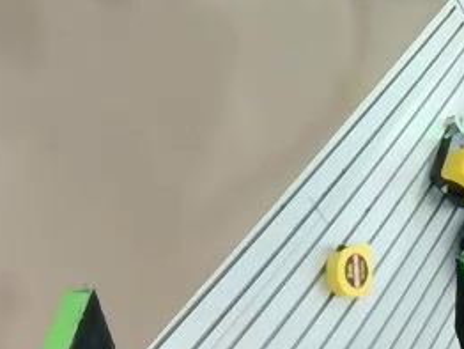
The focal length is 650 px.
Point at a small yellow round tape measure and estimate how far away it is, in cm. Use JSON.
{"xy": [351, 271], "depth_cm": 71.1}
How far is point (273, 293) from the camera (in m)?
0.66
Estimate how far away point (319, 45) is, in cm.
57.7
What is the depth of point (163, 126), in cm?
45.3
